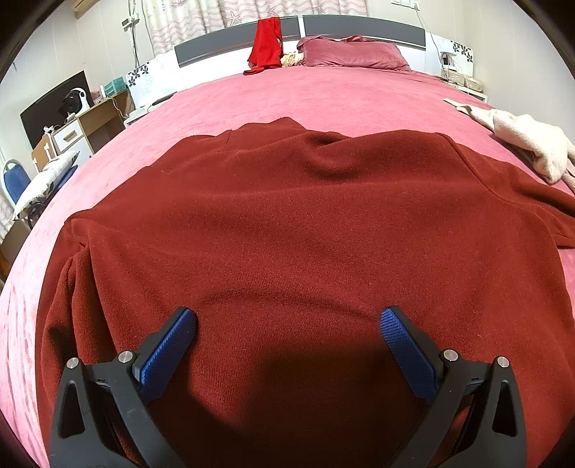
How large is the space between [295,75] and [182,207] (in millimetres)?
766

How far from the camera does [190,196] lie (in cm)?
14.9

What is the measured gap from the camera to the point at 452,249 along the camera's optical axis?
0.11 meters

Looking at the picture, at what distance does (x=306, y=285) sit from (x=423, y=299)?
0.198ft

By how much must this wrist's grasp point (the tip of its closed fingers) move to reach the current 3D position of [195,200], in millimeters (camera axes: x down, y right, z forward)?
(-66, -65, 14)

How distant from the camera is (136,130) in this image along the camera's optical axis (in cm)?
47.3

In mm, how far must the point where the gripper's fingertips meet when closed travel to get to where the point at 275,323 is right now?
36

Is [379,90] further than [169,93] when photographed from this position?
No

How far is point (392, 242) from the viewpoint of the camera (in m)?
0.11

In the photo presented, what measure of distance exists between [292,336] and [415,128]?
28.2 centimetres

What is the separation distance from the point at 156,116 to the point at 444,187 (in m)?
0.78

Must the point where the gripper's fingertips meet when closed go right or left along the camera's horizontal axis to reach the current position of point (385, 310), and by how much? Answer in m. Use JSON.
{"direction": "right", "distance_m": 0.044}

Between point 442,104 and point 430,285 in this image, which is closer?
point 430,285

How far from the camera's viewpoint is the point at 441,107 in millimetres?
313

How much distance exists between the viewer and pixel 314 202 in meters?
0.13

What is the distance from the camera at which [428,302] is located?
9.3cm

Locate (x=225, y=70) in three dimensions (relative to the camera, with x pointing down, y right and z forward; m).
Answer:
(-1.252, -0.458, 1.180)

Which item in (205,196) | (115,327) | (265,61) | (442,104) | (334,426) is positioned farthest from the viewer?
(265,61)

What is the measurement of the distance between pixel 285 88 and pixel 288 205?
46.9 cm

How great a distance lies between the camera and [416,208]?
0.404 feet

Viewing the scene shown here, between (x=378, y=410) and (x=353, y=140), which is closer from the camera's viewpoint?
(x=378, y=410)

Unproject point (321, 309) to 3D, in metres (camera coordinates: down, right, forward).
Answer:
(0.029, 0.015, 0.097)

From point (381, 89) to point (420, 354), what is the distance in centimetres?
54.9

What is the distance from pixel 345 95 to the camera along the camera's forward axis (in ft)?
1.12

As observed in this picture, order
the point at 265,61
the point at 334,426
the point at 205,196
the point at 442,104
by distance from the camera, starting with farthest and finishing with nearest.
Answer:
the point at 265,61 > the point at 442,104 > the point at 205,196 > the point at 334,426

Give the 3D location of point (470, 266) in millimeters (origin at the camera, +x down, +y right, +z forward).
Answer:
(12, 107, 99)

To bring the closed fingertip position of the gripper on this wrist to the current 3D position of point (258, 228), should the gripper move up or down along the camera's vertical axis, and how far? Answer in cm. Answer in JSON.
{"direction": "up", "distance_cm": 4.4}
